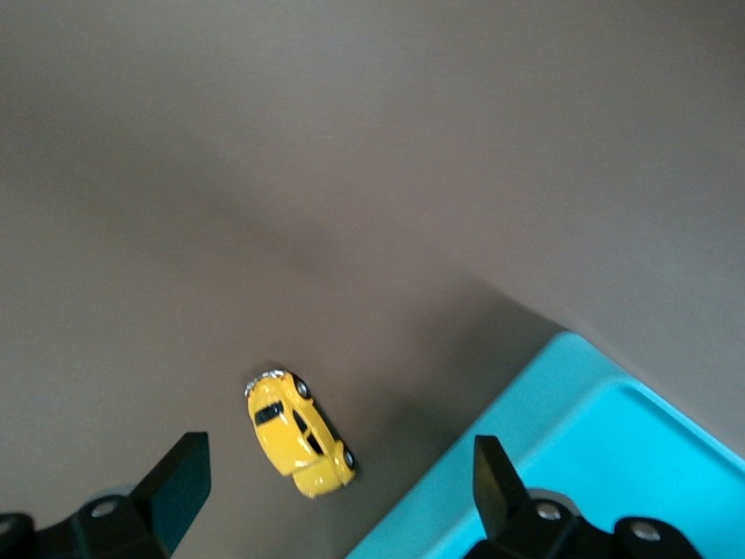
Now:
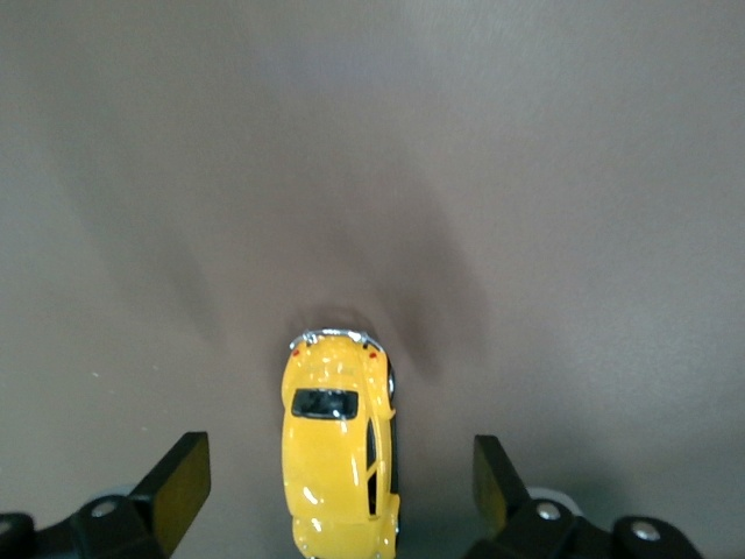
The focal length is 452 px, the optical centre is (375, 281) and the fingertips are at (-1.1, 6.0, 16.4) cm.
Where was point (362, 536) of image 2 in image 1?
[325, 469]
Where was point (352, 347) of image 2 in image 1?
[272, 380]
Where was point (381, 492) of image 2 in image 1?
[322, 441]
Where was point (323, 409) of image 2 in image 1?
[270, 416]
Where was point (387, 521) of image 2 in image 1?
[335, 456]
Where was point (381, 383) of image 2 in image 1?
[293, 390]
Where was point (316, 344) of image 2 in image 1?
[254, 386]
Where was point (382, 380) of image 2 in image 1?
[292, 388]
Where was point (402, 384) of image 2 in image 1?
[310, 383]
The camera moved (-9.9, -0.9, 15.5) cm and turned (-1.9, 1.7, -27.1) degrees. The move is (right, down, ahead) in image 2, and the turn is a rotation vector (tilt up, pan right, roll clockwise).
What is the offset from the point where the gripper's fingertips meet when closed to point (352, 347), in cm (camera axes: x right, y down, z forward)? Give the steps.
In image 1: (272, 380)
Lens distortion: small
Corrected for the turn = (272, 380) rotated by (1.9, -1.7, 27.1) degrees = (228, 305)
Parallax in x = 228 - 352 = -124 px
Pixels from centre = 228 - 375 = -147 px
Depth = (focal length · move right - pixels from centre · move ahead) / parallax = (452 · (-9.9) - (-147) · 15.5) / (-124) = (-4474.8 - (-2278.5)) / (-124) = -2196.3 / (-124) = 17.7 cm
Right of the camera = (x - centre x) · depth / focal length = (352 - 375) · 17.7 / 452 = -0.9 cm
Down from the camera = (y - centre y) · depth / focal length = (347 - 281) · 17.7 / 452 = 2.6 cm
Offset = (right, down, depth) - fingertips = (-0.9, 2.6, 17.7) - (-1.1, 6.0, 16.4) = (0.2, -3.4, 1.3) cm
Would closing now pinch that exact spot? no
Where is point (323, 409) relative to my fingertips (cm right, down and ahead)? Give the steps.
In image 1: (270, 416)
Lens distortion: small
Corrected for the turn = (270, 416) rotated by (1.9, -1.7, 27.1) degrees = (210, 336)
Parallax in x = 210 - 323 = -113 px
Pixels from centre = 210 - 375 = -165 px
Depth = (focal length · move right - pixels from centre · move ahead) / parallax = (452 · (-9.9) - (-165) · 15.5) / (-113) = (-4474.8 - (-2557.5)) / (-113) = -1917.3 / (-113) = 17.0 cm
Right of the camera = (x - centre x) · depth / focal length = (323 - 375) · 17.0 / 452 = -2.0 cm
Down from the camera = (y - centre y) · depth / focal length = (409 - 281) · 17.0 / 452 = 4.8 cm
Offset = (right, down, depth) - fingertips = (-2.0, 4.8, 17.0) - (-1.1, 6.0, 16.4) = (-0.9, -1.2, 0.6) cm
Would closing now pinch that exact spot? maybe
